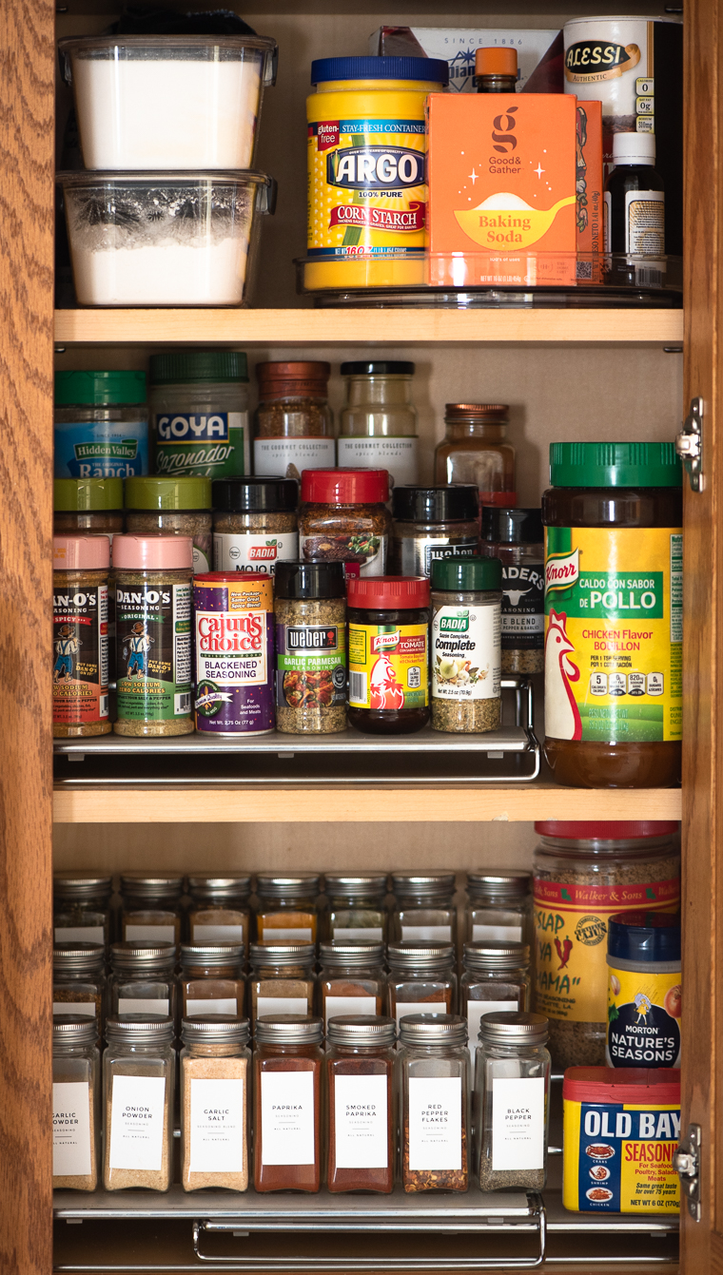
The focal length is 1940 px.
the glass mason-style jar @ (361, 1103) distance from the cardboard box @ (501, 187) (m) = 0.59
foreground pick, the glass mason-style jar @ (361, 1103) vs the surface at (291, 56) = glass mason-style jar @ (361, 1103)
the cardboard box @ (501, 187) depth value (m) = 1.22
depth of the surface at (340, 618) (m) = 1.27
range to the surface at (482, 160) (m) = 1.22
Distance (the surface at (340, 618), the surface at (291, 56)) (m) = 0.46
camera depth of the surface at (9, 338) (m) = 1.17
